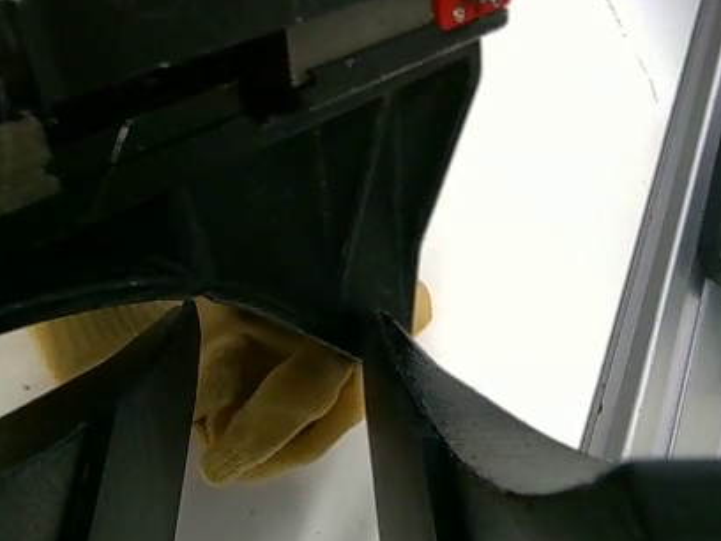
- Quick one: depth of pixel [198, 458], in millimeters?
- About 172 mm
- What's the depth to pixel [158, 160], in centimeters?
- About 7.4 cm
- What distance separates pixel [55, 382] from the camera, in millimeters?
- About 159 mm
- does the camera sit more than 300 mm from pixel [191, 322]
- Nope
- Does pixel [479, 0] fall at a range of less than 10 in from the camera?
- Yep
